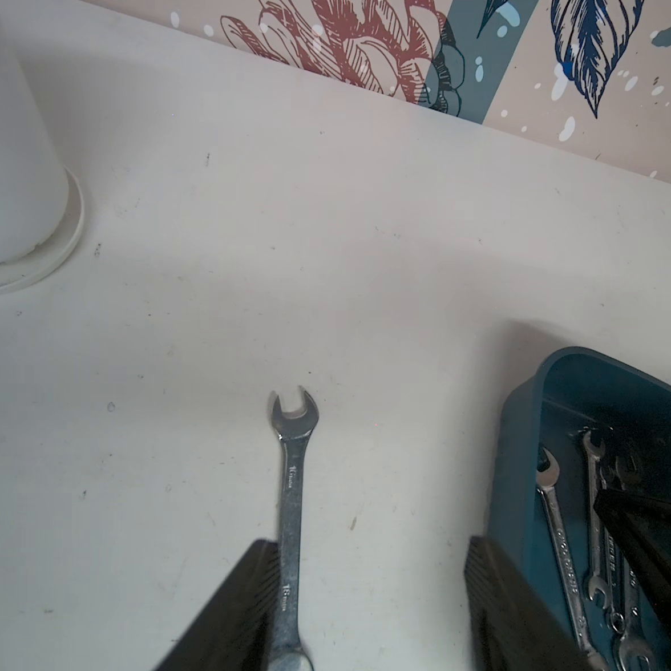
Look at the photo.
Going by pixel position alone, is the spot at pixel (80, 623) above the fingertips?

No

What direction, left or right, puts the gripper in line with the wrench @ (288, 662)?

Left

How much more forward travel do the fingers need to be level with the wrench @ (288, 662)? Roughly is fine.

2 in

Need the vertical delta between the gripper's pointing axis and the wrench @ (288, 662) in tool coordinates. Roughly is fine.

Down 6 in

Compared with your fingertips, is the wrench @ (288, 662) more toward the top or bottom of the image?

Bottom

